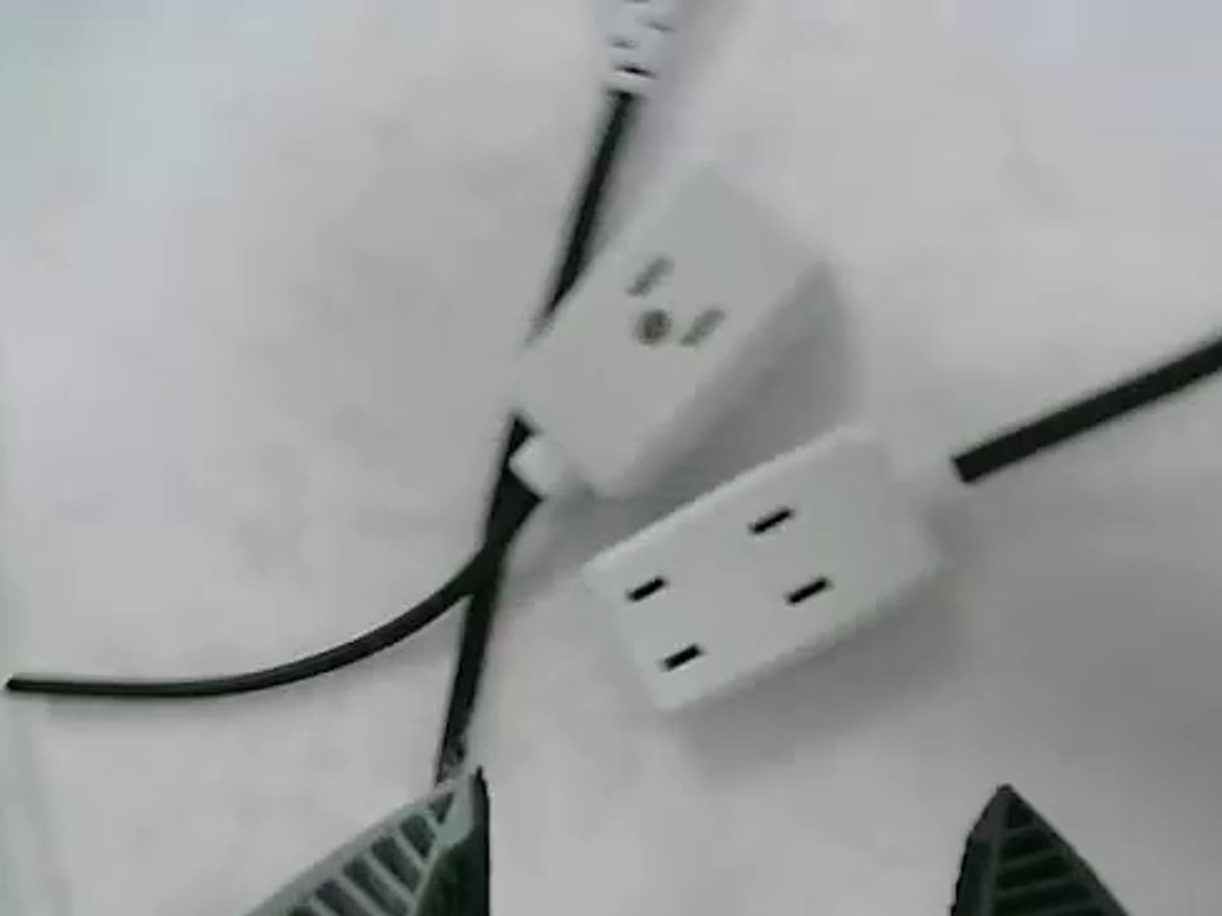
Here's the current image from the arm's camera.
Grasp planning: width of the two-outlet block? (Unit: cm) Don't use digits.

Three centimetres

Need depth of the single socket from the camera. (Unit: cm) Don't use digits.

Seventeen centimetres

What's the camera's distance to the two-outlet block? (Unit: cm) Don't use digits.

Seventeen centimetres

